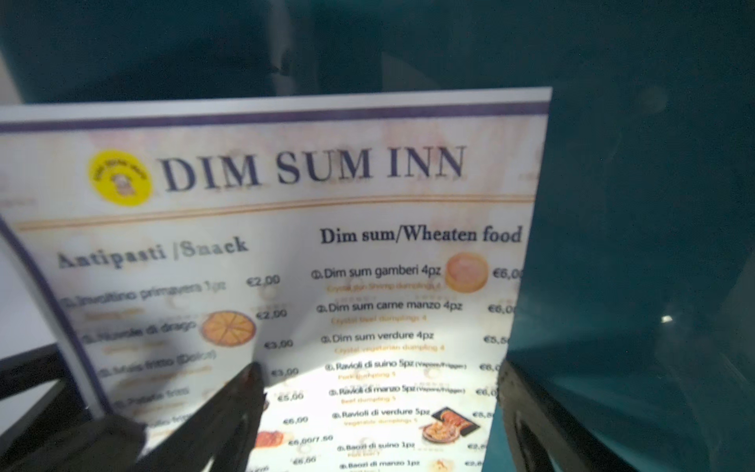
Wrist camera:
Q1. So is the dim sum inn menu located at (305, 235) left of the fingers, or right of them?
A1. The answer is left.

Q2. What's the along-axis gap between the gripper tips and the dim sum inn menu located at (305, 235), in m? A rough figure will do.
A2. 0.01 metres ahead.

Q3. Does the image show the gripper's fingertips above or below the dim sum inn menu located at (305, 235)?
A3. In the image, the gripper's fingertips are below the dim sum inn menu located at (305, 235).

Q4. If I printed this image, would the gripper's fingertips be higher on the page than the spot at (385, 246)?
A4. No.

